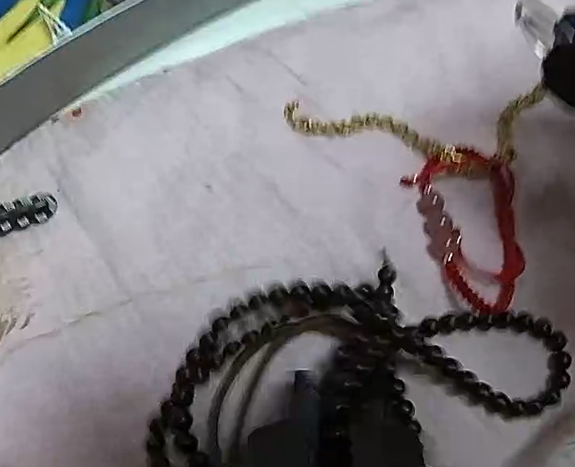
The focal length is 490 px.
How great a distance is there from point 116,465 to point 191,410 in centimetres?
2.6

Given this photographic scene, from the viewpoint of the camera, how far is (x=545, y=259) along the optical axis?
13.9cm

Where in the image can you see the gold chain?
[364, 127]

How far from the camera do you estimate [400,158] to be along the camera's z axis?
0.162 meters

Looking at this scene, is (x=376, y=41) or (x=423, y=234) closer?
(x=423, y=234)

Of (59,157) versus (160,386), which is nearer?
(160,386)

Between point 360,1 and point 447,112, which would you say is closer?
point 447,112

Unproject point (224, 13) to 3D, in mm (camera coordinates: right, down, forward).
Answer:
(-30, -101, 207)

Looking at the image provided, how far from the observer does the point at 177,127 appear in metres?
0.174

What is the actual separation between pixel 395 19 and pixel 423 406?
16.2 cm

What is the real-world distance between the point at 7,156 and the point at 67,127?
2.9 centimetres

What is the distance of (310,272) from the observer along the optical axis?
0.142 meters

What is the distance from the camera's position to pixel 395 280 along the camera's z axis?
0.140 m

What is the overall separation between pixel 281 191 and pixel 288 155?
15 mm

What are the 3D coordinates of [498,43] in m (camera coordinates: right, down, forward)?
(0.090, -0.085, 0.189)

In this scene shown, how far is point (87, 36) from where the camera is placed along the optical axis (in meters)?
0.166

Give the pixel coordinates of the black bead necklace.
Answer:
[364,330]

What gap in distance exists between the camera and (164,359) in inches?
5.10

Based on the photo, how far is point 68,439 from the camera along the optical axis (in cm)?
11.7
